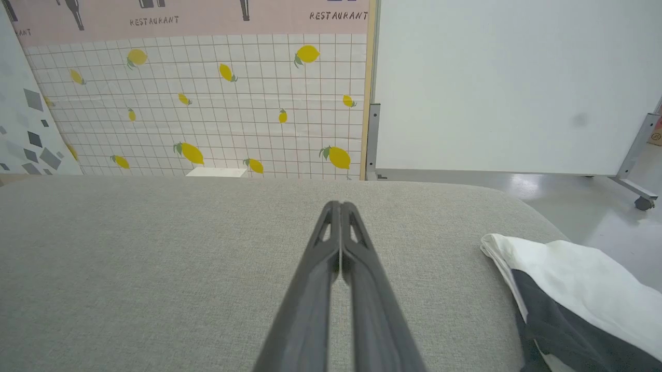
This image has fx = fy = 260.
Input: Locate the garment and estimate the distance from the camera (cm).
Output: x=569, y=280, 23.8 centimetres
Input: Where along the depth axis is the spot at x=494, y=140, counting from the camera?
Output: approx. 106.5 centimetres
